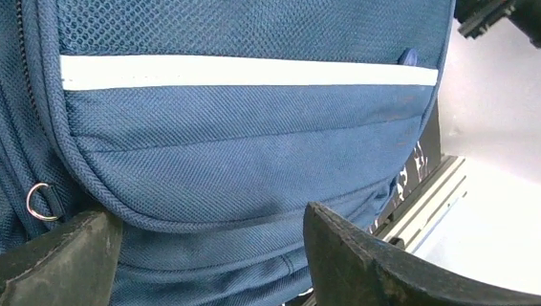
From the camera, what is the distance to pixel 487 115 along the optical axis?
1.900 ft

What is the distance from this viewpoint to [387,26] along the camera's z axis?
21.0 centimetres

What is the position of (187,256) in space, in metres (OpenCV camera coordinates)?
(-0.032, 0.040, 0.158)

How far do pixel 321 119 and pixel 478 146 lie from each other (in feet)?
1.655

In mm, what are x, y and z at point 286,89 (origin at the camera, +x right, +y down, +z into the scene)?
(6, -25, 164)

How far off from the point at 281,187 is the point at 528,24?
10.28 inches

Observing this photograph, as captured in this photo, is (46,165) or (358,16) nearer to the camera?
(46,165)

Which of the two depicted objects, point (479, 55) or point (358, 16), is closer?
point (358, 16)

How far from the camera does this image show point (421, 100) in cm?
25.2

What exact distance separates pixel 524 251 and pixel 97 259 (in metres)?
0.683

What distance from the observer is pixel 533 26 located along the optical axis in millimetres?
323

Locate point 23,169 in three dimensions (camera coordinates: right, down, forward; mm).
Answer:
(-78, 5, 121)

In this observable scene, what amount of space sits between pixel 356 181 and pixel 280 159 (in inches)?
2.36

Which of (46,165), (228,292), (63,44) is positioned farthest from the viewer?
(228,292)

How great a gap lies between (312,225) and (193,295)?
70 mm

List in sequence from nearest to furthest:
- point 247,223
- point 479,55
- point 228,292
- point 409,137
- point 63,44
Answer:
point 63,44
point 247,223
point 228,292
point 409,137
point 479,55

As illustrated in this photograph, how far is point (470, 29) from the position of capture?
1.097 ft

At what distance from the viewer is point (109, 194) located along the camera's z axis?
11.7 centimetres

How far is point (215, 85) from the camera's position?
0.451ft

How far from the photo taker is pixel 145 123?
121 millimetres

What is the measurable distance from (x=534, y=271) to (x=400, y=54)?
1.878 feet

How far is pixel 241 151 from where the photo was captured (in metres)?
0.154

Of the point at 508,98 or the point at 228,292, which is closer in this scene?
the point at 228,292
